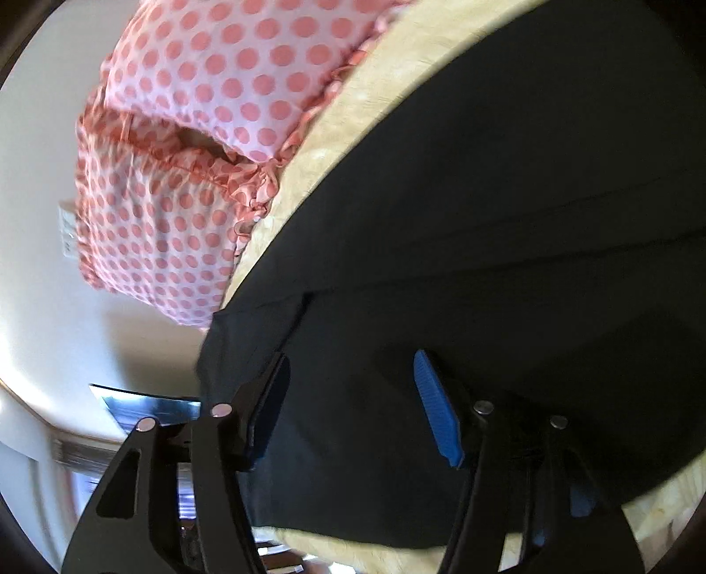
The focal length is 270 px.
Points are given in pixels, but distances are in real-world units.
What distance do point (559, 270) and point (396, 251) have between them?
0.286 ft

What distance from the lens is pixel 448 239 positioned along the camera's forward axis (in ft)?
0.391

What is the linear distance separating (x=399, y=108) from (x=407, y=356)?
163 millimetres

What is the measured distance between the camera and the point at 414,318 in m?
0.131

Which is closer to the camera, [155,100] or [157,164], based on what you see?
[155,100]

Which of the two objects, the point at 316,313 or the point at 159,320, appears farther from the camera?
the point at 159,320

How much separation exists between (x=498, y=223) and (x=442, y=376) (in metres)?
0.065

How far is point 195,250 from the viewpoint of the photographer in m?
0.431

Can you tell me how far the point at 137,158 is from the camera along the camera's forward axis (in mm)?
316

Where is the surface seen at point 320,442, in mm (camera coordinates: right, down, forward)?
(-24, 113, 174)

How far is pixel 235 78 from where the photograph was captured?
0.228m

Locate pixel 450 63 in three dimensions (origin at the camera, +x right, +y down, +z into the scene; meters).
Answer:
(0.063, -0.145, 0.122)

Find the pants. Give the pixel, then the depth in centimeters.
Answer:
[485, 265], 10.2 centimeters

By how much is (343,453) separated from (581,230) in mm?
174

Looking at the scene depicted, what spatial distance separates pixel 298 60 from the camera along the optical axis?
0.729 ft

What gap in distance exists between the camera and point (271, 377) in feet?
0.323

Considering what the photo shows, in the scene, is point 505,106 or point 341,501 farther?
point 341,501

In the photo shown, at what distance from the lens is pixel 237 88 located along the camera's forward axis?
23.9cm
